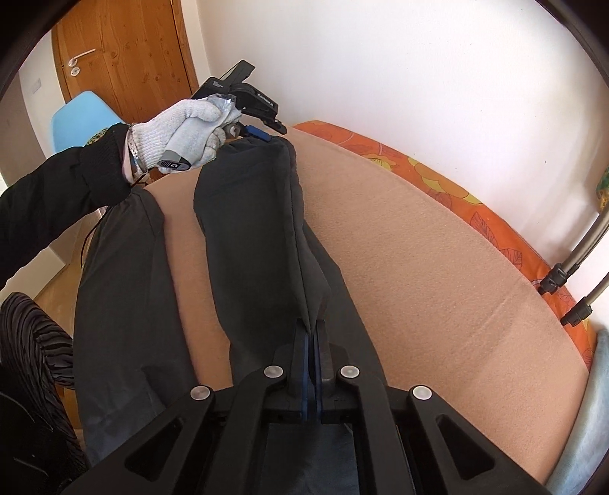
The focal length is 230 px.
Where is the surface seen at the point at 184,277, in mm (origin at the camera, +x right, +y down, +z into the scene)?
(-145, 15, 248)

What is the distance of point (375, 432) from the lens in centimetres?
4.9

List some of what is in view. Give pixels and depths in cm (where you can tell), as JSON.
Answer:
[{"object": "dark pants", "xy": [263, 228]}, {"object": "white knitted glove", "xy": [156, 134]}, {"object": "beige blanket", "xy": [437, 248], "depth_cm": 23.8}]

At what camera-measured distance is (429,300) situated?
0.20 m

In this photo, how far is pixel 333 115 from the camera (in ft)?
1.60

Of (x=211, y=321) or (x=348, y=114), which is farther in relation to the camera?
(x=348, y=114)

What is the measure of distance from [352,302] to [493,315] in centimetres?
15.7

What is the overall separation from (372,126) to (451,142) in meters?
0.18

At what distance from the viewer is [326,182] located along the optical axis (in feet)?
1.07

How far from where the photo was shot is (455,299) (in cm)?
19.9

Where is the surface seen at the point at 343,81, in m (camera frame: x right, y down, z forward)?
(0.079, -0.395, 0.389)

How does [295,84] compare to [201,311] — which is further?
[295,84]

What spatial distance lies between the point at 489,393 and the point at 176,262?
373 mm

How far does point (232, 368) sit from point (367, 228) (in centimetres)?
20.4

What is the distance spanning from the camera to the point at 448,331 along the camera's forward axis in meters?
0.18

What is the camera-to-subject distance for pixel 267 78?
0.62 m

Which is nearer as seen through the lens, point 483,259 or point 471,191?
point 483,259

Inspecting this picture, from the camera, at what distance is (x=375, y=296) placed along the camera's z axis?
0.693 ft
